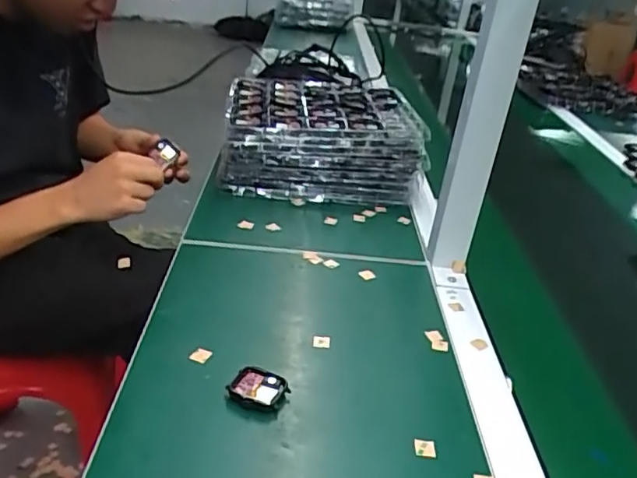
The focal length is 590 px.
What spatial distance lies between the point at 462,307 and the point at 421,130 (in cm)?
28.4

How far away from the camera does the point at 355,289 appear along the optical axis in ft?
2.204

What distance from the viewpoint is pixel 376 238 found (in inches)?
30.16

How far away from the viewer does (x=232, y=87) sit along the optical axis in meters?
0.968

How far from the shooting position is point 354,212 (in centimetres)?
84.2

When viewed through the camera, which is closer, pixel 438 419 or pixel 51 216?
pixel 438 419

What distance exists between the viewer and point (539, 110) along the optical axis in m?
1.530

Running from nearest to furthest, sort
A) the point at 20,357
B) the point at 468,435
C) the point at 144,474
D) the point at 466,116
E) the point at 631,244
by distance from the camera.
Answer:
the point at 144,474 < the point at 468,435 < the point at 466,116 < the point at 20,357 < the point at 631,244

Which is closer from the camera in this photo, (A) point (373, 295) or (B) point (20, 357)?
(A) point (373, 295)

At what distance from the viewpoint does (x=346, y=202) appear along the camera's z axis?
2.778 feet

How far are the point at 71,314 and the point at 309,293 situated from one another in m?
0.415

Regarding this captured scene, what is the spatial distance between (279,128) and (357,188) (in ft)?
0.457

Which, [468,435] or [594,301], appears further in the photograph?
[594,301]

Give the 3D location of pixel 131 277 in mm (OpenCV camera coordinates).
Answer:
(-266, 55, 843)

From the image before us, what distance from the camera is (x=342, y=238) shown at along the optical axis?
2.491ft

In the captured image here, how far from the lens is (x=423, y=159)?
84.5cm

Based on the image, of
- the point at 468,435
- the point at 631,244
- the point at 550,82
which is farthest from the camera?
the point at 550,82

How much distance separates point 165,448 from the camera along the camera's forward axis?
0.448 m

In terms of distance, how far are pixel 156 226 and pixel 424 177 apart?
5.123 ft

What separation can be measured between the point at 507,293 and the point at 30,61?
72.9 cm

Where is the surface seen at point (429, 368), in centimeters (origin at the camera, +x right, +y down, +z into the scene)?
(10.6, 12.4, 56.5)

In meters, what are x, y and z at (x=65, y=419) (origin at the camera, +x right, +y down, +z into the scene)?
(-0.586, 0.417, 1.371)

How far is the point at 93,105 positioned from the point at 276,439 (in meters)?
0.790
